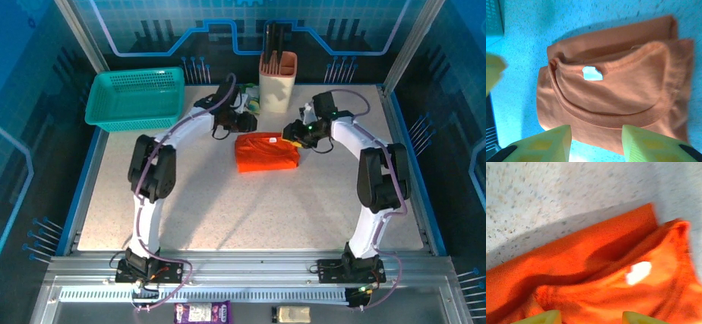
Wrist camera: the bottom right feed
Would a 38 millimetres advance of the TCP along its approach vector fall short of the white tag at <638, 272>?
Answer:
yes
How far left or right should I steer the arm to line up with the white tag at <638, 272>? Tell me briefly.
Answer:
41 millimetres right, approximately.
